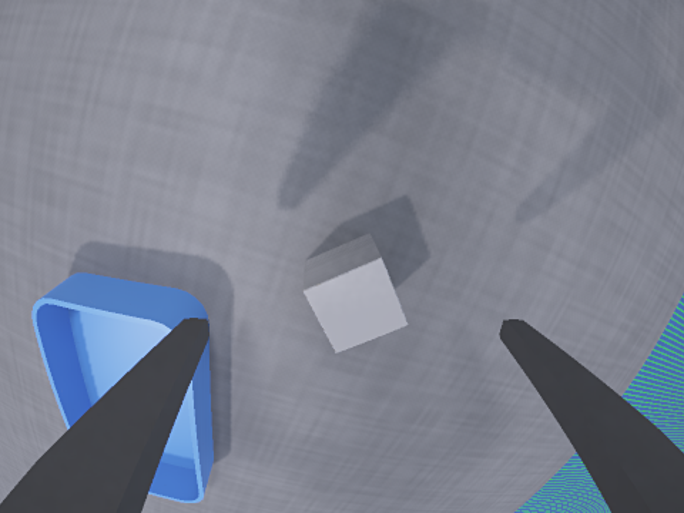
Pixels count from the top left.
Tell me whether the tray at (x=111, y=349) is closer to the camera than the cube at (x=352, y=294).
[A] Yes
[B] No
B
please estimate depth for point (x=188, y=439)
[A] 34cm
[B] 9cm
[C] 18cm
C
what is distance of point (x=84, y=227) to the camera
[A] 24cm
[B] 13cm
B
what is distance of point (x=184, y=284) to the camera
[A] 10cm
[B] 31cm
[C] 15cm
[D] 21cm
C
point (x=513, y=443) further from lens than point (x=416, y=33)
[A] No
[B] Yes
B
Report the depth value at point (x=616, y=61).
[A] 12cm
[B] 26cm
[C] 57cm
A
What's the length of the vector from point (x=616, y=61) to point (x=188, y=439)?
[A] 31cm
[B] 16cm
A
